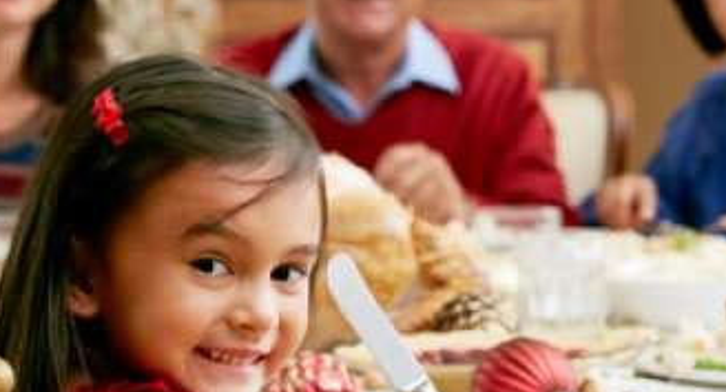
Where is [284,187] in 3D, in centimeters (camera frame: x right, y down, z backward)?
(-5, -1, -113)

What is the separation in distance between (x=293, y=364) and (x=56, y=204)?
1.21 ft

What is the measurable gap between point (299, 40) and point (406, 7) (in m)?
0.18

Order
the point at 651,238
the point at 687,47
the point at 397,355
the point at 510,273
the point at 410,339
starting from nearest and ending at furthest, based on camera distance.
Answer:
the point at 397,355
the point at 410,339
the point at 510,273
the point at 651,238
the point at 687,47

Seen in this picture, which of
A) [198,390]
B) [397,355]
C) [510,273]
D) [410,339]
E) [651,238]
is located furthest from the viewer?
[651,238]

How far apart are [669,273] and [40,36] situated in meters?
1.11

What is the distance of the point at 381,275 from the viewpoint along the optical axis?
1.79 metres

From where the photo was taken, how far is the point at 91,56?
9.20 feet

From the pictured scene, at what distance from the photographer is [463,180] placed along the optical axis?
3038 millimetres

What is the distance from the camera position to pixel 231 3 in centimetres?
422

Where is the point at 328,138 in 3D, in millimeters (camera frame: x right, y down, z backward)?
(-52, -88, -2999)

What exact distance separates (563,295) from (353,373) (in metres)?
0.39

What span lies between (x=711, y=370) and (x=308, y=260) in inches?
23.2

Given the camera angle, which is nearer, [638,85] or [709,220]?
[709,220]

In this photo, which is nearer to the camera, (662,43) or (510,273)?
(510,273)

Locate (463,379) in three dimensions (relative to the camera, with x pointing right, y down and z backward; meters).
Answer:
(0.08, 0.14, -1.51)

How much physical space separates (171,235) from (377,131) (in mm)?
1896

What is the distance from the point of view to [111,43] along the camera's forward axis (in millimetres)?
3288

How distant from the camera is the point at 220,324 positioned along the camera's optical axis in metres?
1.12

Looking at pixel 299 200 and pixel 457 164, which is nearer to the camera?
pixel 299 200

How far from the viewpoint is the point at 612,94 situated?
13.0ft

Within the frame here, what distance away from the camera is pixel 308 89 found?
3025 mm

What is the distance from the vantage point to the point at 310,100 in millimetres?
3023
